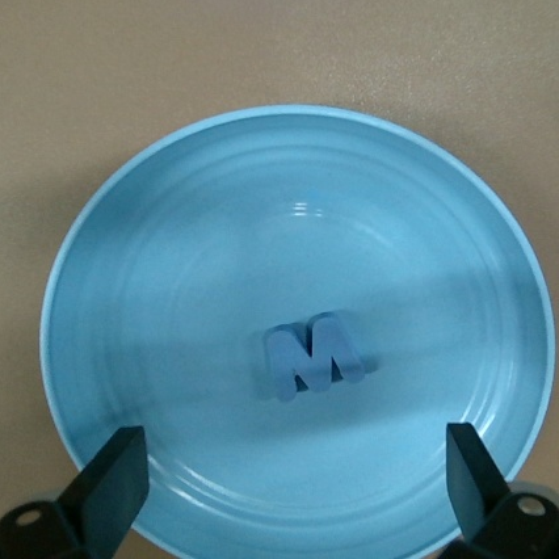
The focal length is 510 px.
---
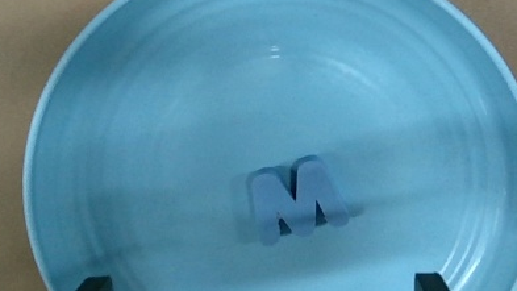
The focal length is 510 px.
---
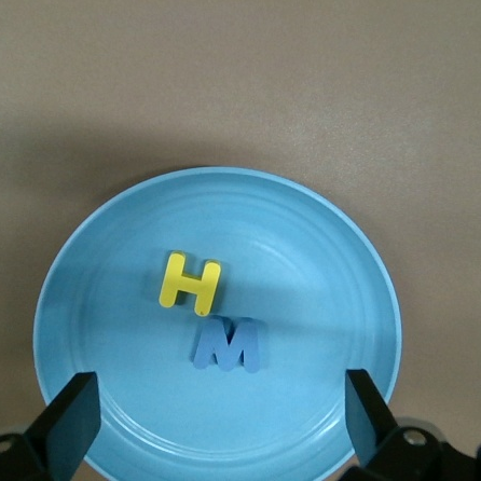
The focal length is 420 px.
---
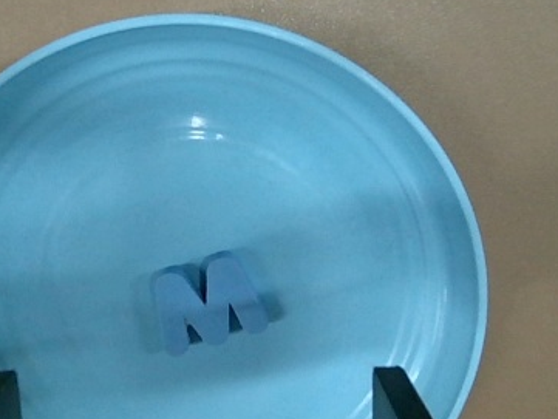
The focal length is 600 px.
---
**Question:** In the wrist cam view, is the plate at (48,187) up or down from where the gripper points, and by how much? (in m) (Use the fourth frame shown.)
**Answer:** 0.044 m up

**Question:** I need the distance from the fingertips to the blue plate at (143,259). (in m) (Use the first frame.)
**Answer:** 0.093 m

